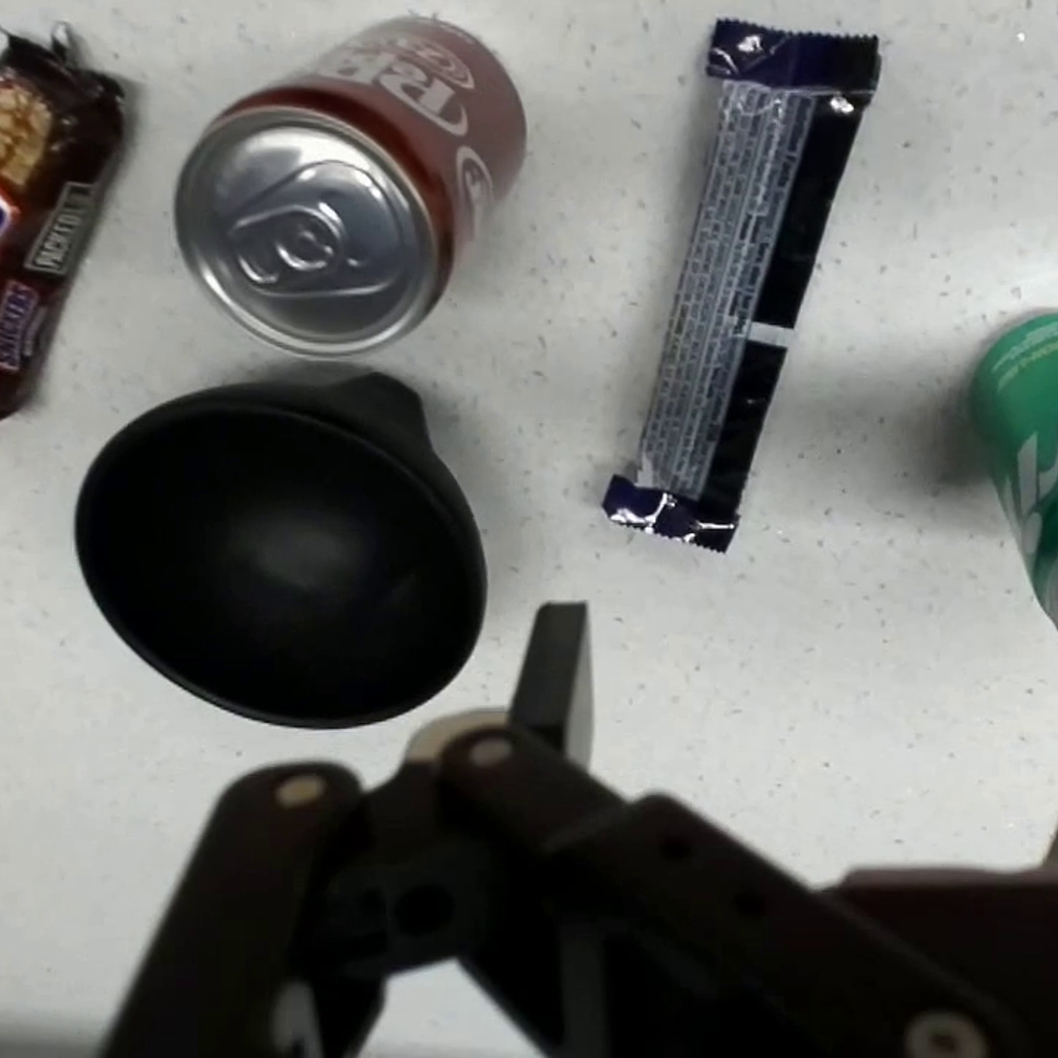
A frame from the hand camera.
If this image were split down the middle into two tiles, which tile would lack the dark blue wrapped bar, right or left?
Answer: left
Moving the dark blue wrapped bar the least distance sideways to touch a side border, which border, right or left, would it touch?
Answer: right
